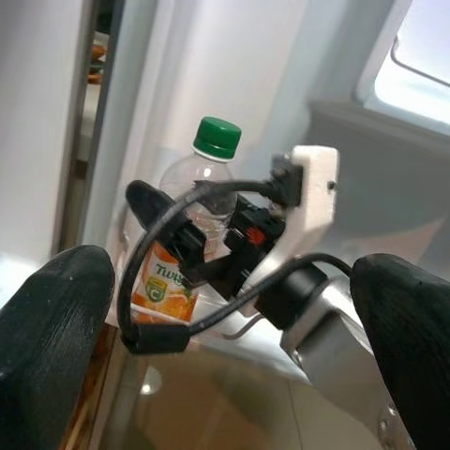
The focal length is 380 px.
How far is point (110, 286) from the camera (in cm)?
9.2
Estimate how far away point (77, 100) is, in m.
0.328
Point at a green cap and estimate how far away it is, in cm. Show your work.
Pixel: (217, 136)
Opposite edges: (198, 131), (236, 144)
Size in the image = sqrt((236 - 198)^2 + (144 - 131)^2) = 40 px
Actual size: about 2.8 cm
Distance from the camera = focal length * actual size / size in the image = 380 * 2.8 / 40 = 26.6 cm
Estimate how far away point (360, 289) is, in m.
0.097
